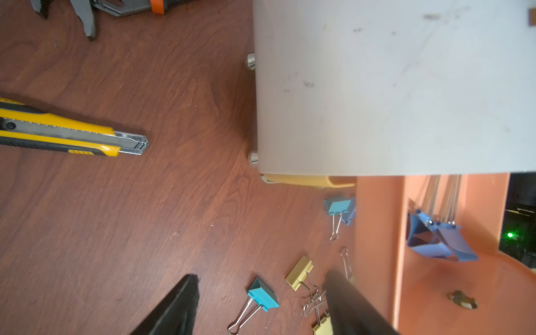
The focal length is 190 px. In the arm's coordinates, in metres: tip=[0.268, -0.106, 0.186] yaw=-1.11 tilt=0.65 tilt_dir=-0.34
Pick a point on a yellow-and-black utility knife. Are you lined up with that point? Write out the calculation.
Yellow-and-black utility knife: pixel (58, 134)
Spot straight below the gripper: (200, 208)
Gap right in the image ≈ -0.127 m
Gap up in the image ≈ 0.081 m
Image right, in the arm's axes = (cos(yaw), sin(yaw)) = (cos(-1.11), sin(-1.11)) = (0.445, -0.896)
Image up, in the arm's axes = (-sin(yaw), cos(yaw)) = (0.896, 0.445)
Move = gap right · image right + gap up · image up = -0.127 · (0.445, -0.896) + 0.081 · (0.896, 0.445) = (0.016, 0.150) m
New position = tip + move = (0.268, -0.106) + (0.016, 0.150) = (0.284, 0.044) m
Length of the move = √(0.016² + 0.150²) = 0.151 m
Lined up (within 0.02 m)? 0.151 ≥ 0.02, so no
